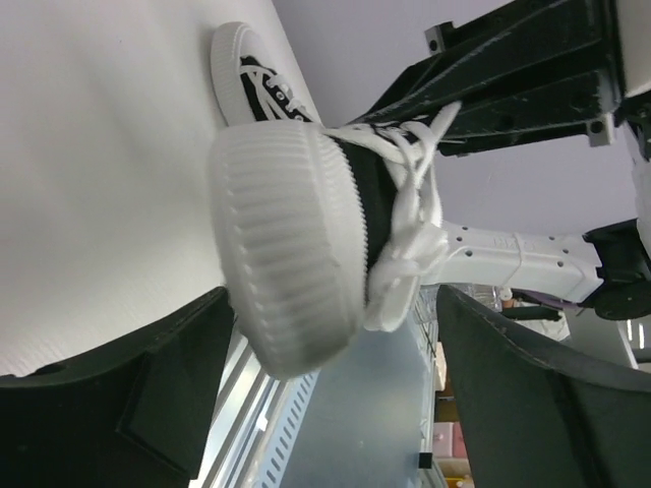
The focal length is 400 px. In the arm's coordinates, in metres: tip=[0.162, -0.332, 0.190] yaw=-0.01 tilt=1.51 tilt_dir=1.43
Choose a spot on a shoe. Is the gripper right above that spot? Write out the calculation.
Shoe: at (251, 94)
Where the gripper would land: (54, 355)
Error right in the picture ~ 0.065 m
Error up in the picture ~ 0.271 m
Picture right, in the arm's axes = (cos(yaw), sin(yaw)) = (cos(-0.01), sin(-0.01)) = (1.000, -0.010)
Picture up, in the arm's axes = (-sin(yaw), cos(yaw)) = (0.010, 1.000)
Move = error right * picture right + error up * picture up = 0.065 * (1.000, -0.010) + 0.271 * (0.010, 1.000) = (0.068, 0.270) m
New position = tip + move = (0.162, -0.332) + (0.068, 0.270) = (0.230, -0.062) m
Distance to move = sqrt(0.068**2 + 0.270**2) = 0.278 m
Lined up (within 0.02 m)? 0.278 >= 0.02, so no
